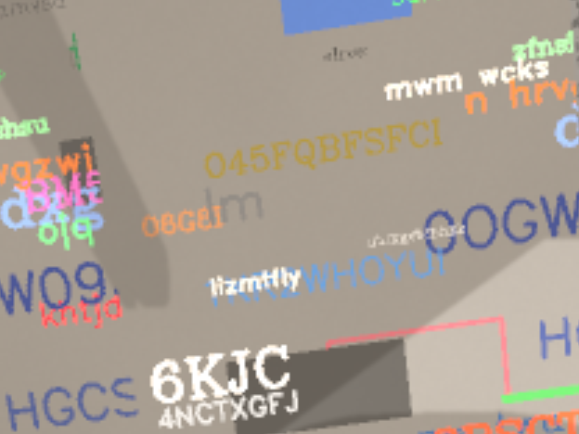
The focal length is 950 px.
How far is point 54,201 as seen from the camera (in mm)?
119

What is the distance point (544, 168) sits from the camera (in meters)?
0.124

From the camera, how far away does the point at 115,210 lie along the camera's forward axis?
12.0 centimetres

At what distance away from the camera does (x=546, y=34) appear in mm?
122

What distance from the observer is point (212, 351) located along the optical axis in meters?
0.122

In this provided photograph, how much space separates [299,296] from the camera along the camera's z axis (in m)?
0.123

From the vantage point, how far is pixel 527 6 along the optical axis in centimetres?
12.2

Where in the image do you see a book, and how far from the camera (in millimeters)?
(79,304), 120 millimeters
